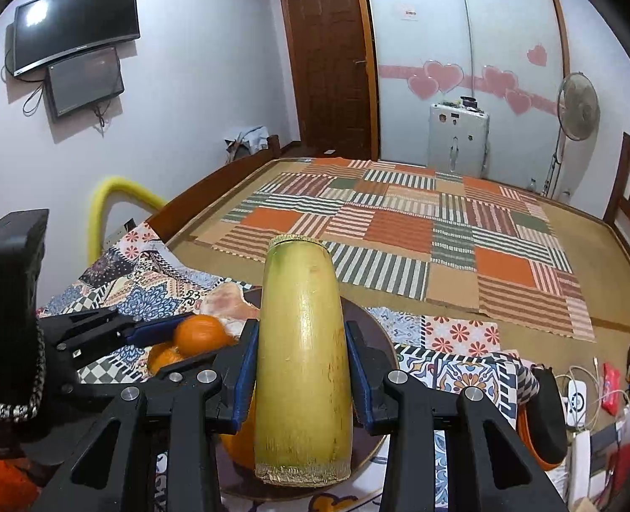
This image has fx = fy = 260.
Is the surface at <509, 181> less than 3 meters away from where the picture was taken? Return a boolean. True
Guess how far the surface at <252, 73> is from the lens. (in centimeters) Approximately 178.4 centimeters.
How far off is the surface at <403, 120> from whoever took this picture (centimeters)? Approximately 163.3 centimeters.
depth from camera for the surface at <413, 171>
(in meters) Approximately 1.029 meters.
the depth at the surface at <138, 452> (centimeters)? Approximately 4.2 centimeters.
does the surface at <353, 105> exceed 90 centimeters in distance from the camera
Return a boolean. True
